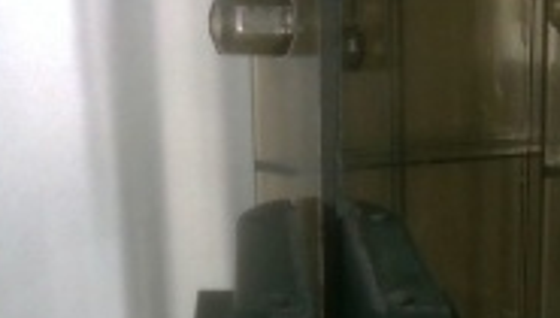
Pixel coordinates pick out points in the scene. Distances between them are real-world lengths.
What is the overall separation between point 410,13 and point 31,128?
0.096m

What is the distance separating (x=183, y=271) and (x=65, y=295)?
1.10 inches

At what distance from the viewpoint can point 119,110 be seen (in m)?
0.147

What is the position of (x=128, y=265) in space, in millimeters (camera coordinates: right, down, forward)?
(-35, 25, 150)

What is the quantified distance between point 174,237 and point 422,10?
8.5 cm

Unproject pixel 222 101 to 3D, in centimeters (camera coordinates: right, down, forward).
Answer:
(-1.4, -1.3, 15.7)

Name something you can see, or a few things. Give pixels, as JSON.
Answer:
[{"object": "thin clear lid", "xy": [325, 43]}]

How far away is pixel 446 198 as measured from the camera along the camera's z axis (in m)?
0.178

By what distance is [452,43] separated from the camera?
0.176 m

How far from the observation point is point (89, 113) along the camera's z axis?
0.144 meters

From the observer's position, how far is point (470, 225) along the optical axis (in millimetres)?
181

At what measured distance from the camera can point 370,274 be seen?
0.262 ft

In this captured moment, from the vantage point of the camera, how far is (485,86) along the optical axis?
18.0 cm

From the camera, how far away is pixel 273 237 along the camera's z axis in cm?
8.9

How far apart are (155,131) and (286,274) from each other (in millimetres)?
78
